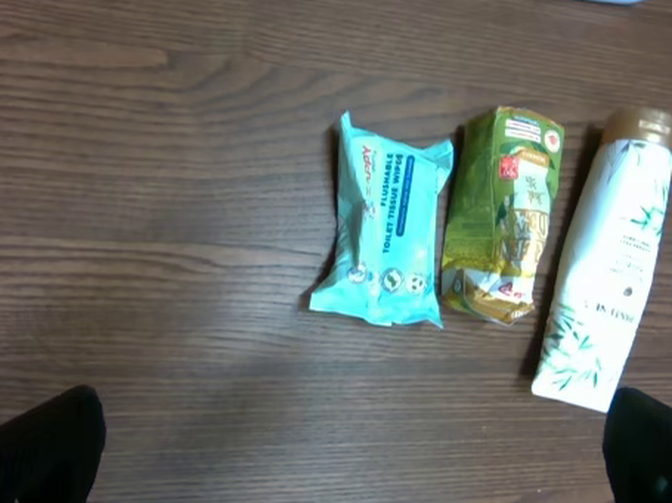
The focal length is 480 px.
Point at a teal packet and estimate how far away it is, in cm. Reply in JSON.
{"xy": [378, 286], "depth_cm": 28.3}
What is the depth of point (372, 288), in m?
0.28
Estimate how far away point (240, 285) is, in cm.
29.4
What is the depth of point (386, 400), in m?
0.31
